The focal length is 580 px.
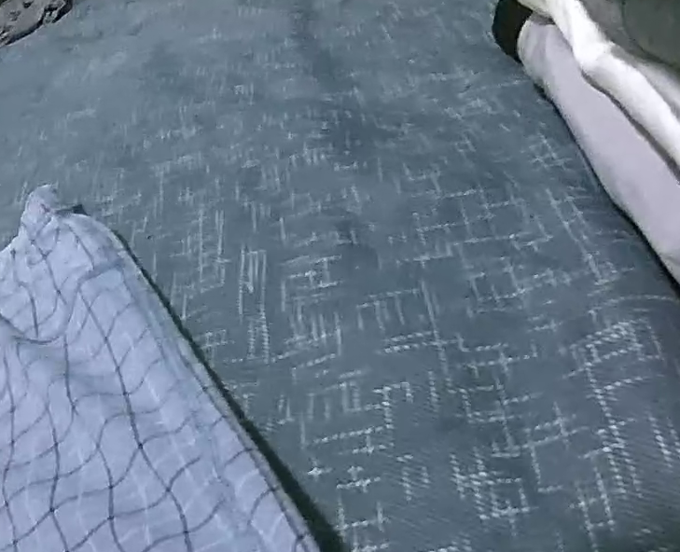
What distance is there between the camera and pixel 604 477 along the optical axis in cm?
11.8

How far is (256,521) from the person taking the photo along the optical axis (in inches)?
5.14

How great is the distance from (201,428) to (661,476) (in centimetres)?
12.3

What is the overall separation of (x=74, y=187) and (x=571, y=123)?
9.29 inches

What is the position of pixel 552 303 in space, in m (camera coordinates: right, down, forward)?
(0.060, 0.006, 0.158)

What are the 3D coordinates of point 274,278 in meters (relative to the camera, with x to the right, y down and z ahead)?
(-0.022, 0.001, 0.196)

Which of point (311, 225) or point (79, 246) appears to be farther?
point (79, 246)

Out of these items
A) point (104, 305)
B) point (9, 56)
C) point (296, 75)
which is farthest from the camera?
point (9, 56)

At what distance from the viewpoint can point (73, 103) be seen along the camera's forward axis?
1.196ft

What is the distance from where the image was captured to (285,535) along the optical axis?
125 mm

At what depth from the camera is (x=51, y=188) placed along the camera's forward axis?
286 mm

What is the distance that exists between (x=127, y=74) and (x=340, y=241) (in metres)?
0.260

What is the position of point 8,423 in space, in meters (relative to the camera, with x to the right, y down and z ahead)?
(-0.123, 0.048, 0.183)

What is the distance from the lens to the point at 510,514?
12.0 centimetres

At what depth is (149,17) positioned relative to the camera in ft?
1.472

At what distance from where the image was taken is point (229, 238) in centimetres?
21.7

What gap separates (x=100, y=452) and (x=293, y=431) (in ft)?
0.212

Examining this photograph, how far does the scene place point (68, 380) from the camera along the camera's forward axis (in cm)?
18.9

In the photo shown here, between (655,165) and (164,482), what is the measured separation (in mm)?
167

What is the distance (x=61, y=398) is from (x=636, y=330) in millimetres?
186

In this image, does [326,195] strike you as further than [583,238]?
Yes

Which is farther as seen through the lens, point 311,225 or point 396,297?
point 311,225

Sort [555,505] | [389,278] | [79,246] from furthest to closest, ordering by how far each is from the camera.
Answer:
[79,246]
[389,278]
[555,505]
